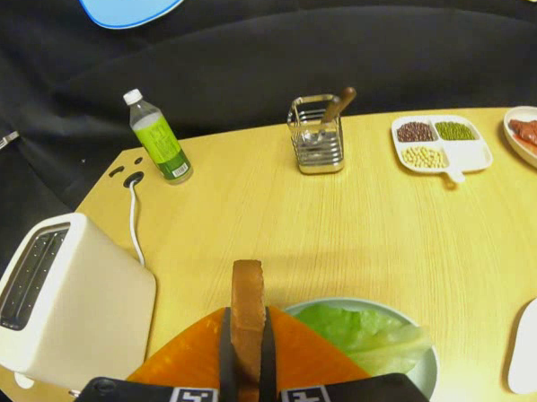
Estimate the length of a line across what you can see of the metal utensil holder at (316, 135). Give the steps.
Real span ≈ 7.6 cm
Opposite edges: (291, 136), (341, 132)
Span in the image = √((341 − 291)² + (136 − 132)²) = 50 px
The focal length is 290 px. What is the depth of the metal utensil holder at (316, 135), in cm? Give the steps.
Distance from the camera = focal length × real span / span in the image = 290 × 7.6 / 50 = 44.1 cm
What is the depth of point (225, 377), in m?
0.079
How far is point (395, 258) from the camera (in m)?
0.304
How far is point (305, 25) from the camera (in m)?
0.481
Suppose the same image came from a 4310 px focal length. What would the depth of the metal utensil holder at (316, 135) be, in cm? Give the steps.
Distance from the camera = focal length × real span / span in the image = 4310 × 7.6 / 50 = 655.1 cm
